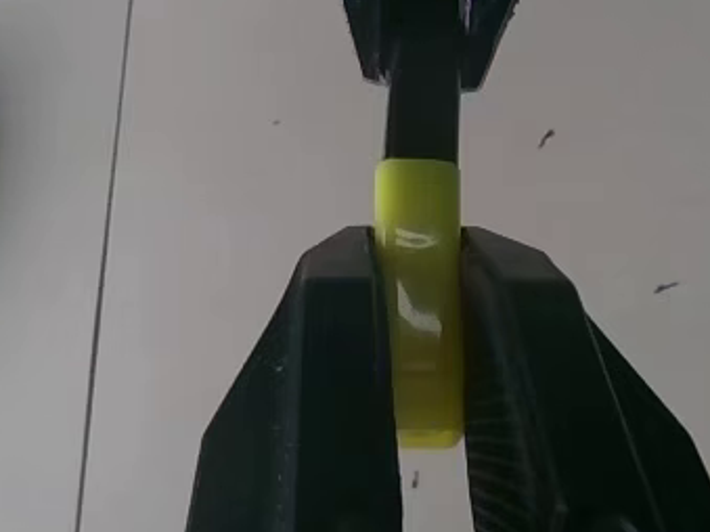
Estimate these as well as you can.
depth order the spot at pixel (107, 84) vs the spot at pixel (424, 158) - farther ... The spot at pixel (107, 84).
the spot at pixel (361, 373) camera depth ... 0.069 m.
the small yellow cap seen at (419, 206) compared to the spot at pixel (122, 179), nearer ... The small yellow cap seen at (419, 206).
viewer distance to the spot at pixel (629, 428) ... 0.068 m.
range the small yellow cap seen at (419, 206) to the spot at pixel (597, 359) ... 0.030 m.
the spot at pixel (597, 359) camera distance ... 0.071 m.
